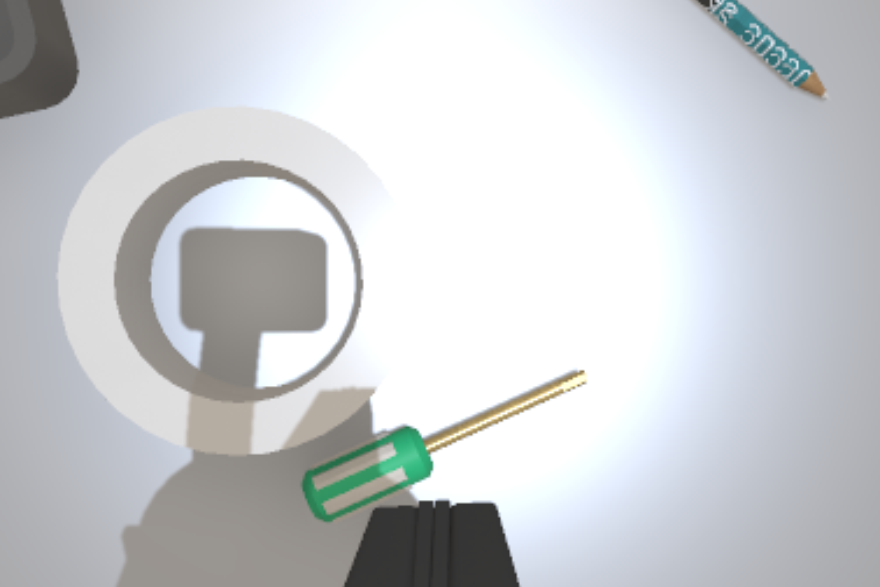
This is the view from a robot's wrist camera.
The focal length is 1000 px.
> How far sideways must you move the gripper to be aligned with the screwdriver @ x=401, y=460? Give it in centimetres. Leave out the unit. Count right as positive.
-2.3
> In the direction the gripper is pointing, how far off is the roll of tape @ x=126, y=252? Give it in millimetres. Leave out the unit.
188
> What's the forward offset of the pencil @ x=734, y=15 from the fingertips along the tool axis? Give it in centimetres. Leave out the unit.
27.3
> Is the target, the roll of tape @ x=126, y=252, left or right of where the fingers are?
left
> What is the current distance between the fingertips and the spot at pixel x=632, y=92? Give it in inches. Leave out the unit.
10.8
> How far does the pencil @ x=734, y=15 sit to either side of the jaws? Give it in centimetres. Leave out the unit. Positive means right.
+10.1
